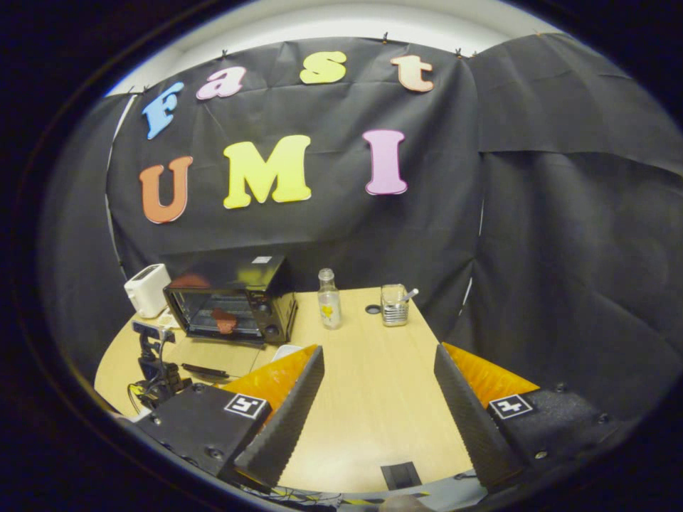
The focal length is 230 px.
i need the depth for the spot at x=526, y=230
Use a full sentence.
The camera is separated from the spot at x=526, y=230 by 56.7 cm.
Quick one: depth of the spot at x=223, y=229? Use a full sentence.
From the lens, the spot at x=223, y=229 is about 84.9 cm away.
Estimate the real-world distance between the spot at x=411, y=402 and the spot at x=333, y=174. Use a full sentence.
A straight line from the spot at x=411, y=402 to the spot at x=333, y=174 would be 85.1 cm long.
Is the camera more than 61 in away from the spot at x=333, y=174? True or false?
False.
